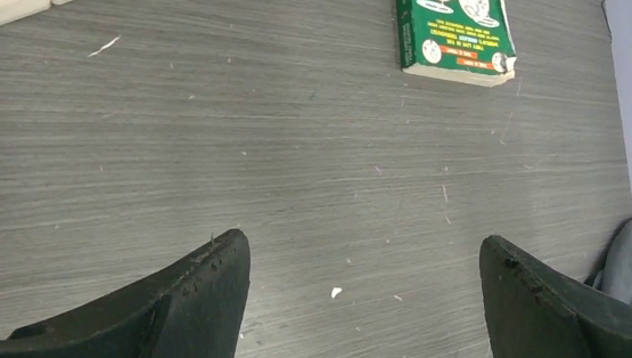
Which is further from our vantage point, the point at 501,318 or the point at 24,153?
the point at 24,153

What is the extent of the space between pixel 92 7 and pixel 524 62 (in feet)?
1.50

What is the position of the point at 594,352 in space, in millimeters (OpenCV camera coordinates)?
(41, 26, 68)

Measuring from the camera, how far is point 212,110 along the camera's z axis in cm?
36.6

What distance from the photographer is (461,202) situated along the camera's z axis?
48.3 cm

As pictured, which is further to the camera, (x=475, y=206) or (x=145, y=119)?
(x=475, y=206)

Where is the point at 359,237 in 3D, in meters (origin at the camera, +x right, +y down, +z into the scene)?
(0.037, 0.050, 0.415)

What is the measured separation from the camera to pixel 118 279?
0.32 meters

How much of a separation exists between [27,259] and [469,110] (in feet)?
1.32

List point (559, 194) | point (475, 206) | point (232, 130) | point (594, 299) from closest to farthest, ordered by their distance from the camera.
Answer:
point (594, 299), point (232, 130), point (475, 206), point (559, 194)

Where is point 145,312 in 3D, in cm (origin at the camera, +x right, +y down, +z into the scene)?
(-2.9, 2.3, 8.7)

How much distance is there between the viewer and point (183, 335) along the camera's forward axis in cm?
10.0

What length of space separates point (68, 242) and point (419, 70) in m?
0.32

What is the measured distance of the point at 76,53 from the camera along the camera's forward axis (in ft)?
1.07

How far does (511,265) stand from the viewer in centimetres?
11.0

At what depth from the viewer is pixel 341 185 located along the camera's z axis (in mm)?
412

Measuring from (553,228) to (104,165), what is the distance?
47.8 cm

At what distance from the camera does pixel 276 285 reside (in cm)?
37.2

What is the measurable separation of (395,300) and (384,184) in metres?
0.10

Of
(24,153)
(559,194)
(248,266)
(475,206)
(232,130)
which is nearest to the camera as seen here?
(248,266)

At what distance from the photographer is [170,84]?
0.35 metres

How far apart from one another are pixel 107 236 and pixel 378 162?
0.733 feet

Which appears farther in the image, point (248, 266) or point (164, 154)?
point (164, 154)
